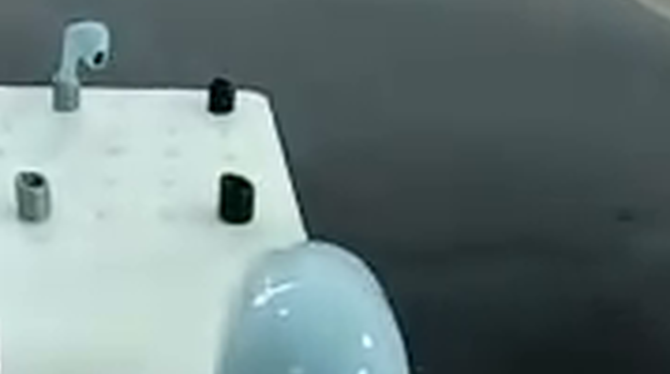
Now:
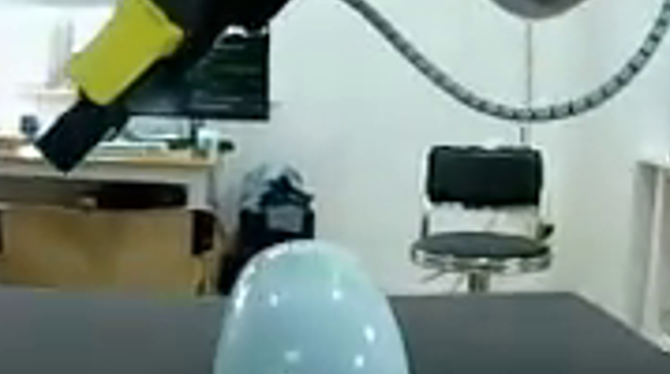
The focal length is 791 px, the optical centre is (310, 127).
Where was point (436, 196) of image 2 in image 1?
out of view
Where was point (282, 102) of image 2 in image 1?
out of view
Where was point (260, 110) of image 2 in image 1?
out of view
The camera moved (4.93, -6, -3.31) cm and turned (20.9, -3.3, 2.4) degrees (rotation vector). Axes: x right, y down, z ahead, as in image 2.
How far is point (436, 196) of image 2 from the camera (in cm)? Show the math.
Match in image 1: out of view, so can't triangulate
Depth by eye: about 210.3 cm
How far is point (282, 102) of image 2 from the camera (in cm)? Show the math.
Match in image 1: out of view, so can't triangulate
Depth by eye: about 284.6 cm
